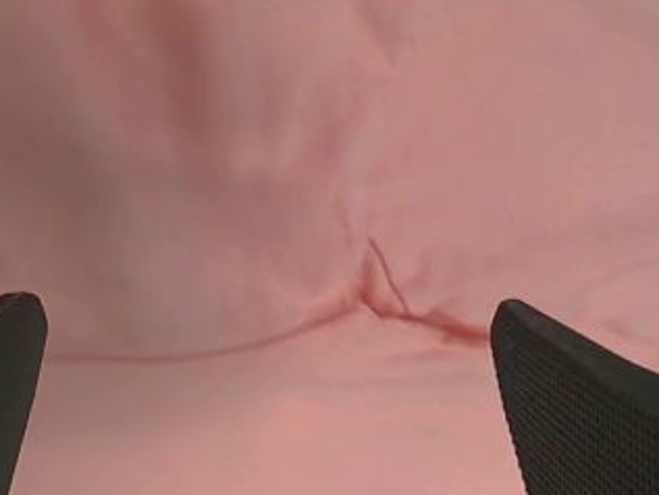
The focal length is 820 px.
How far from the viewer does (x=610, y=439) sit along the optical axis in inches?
4.00

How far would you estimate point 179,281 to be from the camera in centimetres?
19.7

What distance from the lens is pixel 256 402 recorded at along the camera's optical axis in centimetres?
22.5

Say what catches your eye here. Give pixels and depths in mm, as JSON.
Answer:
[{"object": "pink cloth", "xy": [244, 125], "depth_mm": 189}]

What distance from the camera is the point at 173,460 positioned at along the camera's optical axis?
0.217 m

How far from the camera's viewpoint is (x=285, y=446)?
238 mm

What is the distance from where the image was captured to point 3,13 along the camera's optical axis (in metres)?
0.150

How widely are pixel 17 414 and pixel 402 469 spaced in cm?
16.5

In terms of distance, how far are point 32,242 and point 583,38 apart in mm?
163

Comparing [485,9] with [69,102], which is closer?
[69,102]

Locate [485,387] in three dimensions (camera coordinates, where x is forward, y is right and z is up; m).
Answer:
(0.276, 0.051, -0.046)

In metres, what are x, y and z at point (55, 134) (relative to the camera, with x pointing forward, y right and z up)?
(0.165, -0.057, 0.024)

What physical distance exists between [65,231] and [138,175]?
2.0 centimetres

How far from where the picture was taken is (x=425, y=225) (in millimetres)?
234

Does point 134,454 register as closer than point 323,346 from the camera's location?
Yes

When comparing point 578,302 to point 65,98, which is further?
point 578,302

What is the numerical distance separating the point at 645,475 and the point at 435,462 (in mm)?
195

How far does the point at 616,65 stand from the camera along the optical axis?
24.9cm
